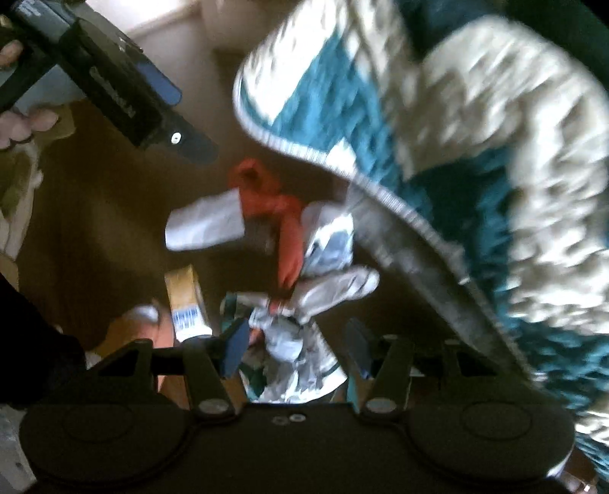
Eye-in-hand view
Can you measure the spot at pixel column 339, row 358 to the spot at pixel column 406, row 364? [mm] They're about 334 millimetres apart.
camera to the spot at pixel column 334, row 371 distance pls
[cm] The camera is 35.9 centimetres from the spot at pixel column 334, row 371.
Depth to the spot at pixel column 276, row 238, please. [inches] 17.4 inches, roughly.
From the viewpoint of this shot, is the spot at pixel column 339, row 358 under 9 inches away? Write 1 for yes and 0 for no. 0
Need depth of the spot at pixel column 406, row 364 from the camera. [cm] About 7.5 centimetres.
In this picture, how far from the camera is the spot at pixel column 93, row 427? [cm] That's 3.9 centimetres.
